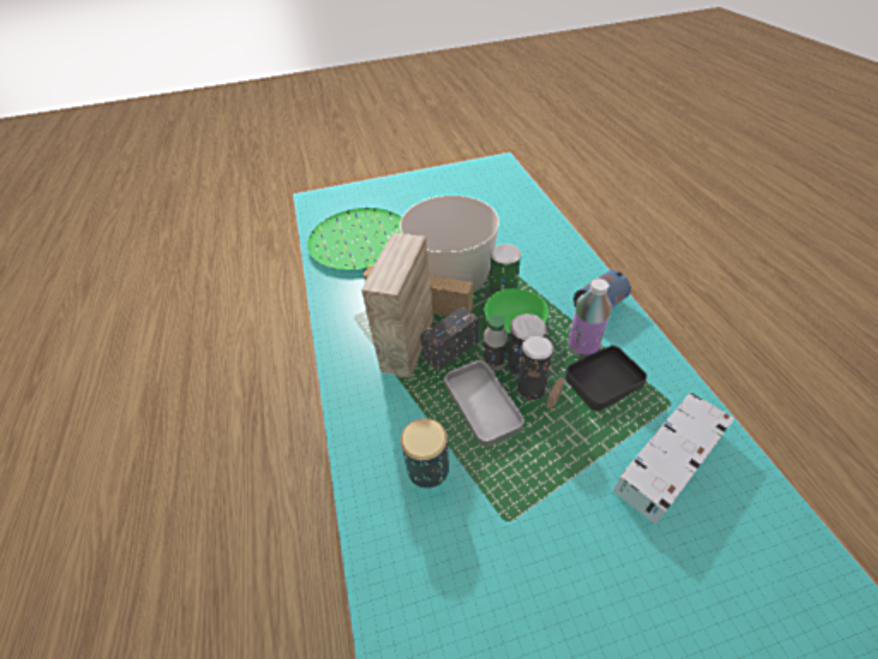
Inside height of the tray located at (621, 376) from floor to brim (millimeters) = 23mm
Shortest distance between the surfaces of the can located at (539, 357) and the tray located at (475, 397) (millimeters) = 28mm
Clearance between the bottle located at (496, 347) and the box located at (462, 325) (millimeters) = 39mm
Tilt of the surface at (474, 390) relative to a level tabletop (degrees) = 0 deg
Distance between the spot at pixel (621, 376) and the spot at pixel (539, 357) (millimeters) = 229mm
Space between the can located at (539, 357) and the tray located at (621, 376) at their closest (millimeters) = 48mm
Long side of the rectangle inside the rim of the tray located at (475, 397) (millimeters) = 163mm
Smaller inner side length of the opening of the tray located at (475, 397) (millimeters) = 86mm
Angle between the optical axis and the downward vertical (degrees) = 43 deg
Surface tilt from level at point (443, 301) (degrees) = 90 deg
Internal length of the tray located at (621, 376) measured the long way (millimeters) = 125mm
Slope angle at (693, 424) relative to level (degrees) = 0 deg
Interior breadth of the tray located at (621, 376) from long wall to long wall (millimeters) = 96mm
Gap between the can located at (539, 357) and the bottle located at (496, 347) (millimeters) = 50mm
